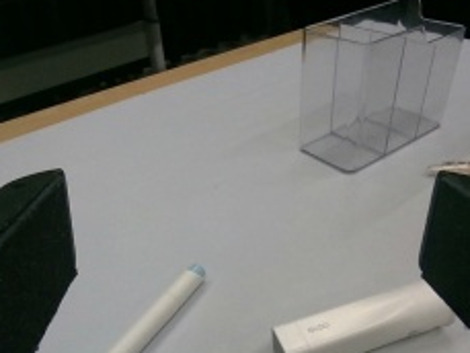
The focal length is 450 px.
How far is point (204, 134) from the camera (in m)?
0.435
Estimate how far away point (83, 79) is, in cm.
190.6
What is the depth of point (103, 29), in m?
2.104
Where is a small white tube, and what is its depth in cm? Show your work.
Location: (331, 335)
Edges: (354, 303), (369, 350)
Size in the image = sqrt((369 - 354)**2 + (350 - 303)**2) = 49 px
True size ~ 2.3 cm
Distance from the camera = focal length * true size / size in the image = 450 * 2.3 / 49 = 21.1 cm
